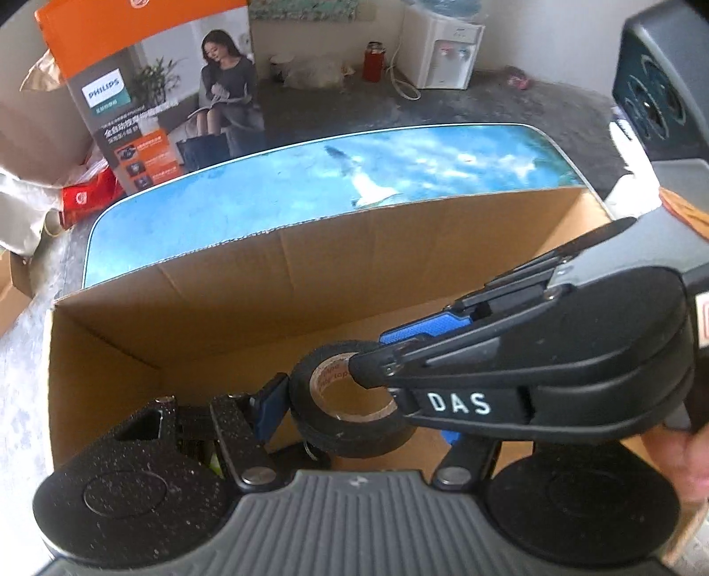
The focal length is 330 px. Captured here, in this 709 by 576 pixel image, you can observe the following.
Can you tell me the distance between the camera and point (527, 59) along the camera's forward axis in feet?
4.148

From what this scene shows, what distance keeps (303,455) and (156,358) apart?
4.56 inches

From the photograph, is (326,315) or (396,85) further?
(396,85)

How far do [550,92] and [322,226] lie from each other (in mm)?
1993

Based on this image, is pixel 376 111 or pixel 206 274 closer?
pixel 206 274

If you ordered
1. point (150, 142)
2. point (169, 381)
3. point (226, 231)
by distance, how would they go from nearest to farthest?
1. point (169, 381)
2. point (226, 231)
3. point (150, 142)

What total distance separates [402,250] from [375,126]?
3.441 ft

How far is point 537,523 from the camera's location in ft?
0.145

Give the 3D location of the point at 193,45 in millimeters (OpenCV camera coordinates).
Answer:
(-358, -560, 486)

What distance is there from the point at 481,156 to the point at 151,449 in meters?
0.366

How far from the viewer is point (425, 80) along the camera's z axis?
115.2cm

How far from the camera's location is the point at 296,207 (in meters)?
0.280

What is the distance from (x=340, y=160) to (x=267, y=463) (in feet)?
0.981

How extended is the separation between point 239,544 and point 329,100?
133.8 centimetres

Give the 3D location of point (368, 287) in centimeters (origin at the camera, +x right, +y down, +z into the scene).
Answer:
(0.5, -0.9, 19.5)

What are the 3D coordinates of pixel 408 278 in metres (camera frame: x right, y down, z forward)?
(0.030, -0.015, 0.199)

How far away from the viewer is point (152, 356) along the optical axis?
0.187m

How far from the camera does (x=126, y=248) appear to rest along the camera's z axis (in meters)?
0.255

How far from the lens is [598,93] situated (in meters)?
1.474

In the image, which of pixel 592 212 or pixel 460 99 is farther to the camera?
pixel 460 99

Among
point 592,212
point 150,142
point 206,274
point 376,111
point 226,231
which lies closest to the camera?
point 206,274

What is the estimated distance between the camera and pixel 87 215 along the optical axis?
0.802m

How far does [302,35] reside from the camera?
3.342 ft
